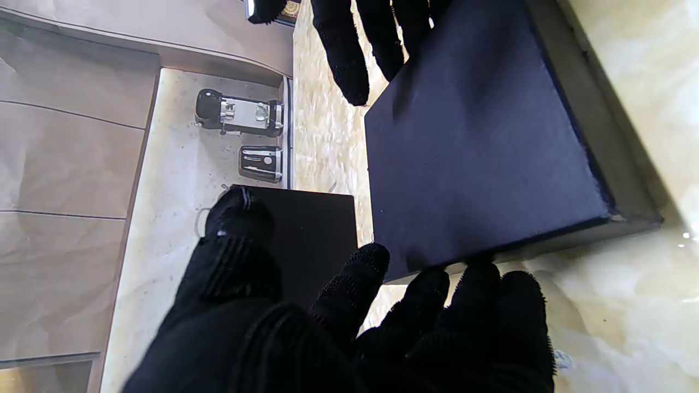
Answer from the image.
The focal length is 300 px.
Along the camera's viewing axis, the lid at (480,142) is 13.6 centimetres out.
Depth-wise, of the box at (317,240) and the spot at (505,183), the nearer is the spot at (505,183).
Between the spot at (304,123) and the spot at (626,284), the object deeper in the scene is the spot at (304,123).
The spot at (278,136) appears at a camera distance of 86.4 centimetres.
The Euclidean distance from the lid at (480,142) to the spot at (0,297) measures 68.1 centimetres.
